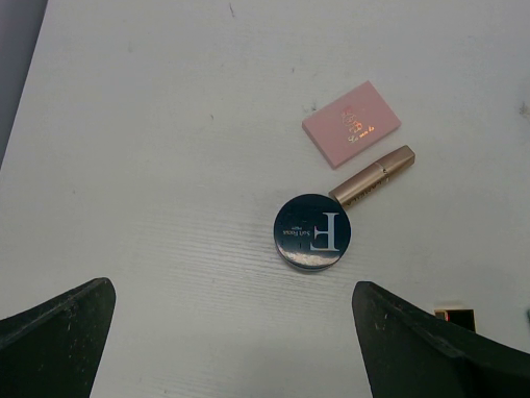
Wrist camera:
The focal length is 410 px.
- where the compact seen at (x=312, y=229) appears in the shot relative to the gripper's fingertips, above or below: above
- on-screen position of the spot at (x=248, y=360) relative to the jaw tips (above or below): below
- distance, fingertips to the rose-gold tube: 23.1 cm
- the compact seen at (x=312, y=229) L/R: right
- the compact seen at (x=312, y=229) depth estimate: 33.2 cm
